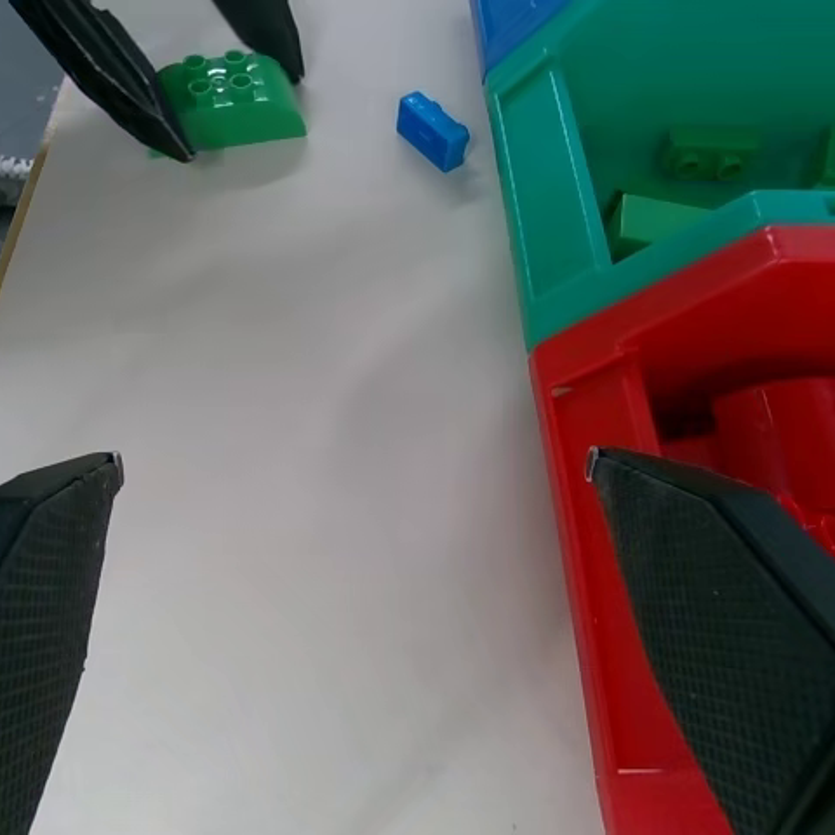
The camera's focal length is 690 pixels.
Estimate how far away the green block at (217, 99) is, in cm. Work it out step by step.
Physical size ≈ 4.5 cm
Edges: (175, 106), (290, 89)
Size in the image = √((290 - 175)² + (106 - 89)²) = 116 px
Depth = focal length × physical size / size in the image = 690 × 4.5 / 116 = 26.8 cm
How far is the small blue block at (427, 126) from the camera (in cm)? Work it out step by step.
Physical size ≈ 3.3 cm
Edges: (400, 103), (463, 157)
Size in the image = √((463 - 400)² + (157 - 103)²) = 83 px
Depth = focal length × physical size / size in the image = 690 × 3.3 / 83 = 27.4 cm
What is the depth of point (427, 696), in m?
0.176
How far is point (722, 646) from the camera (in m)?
0.071
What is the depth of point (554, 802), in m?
0.163
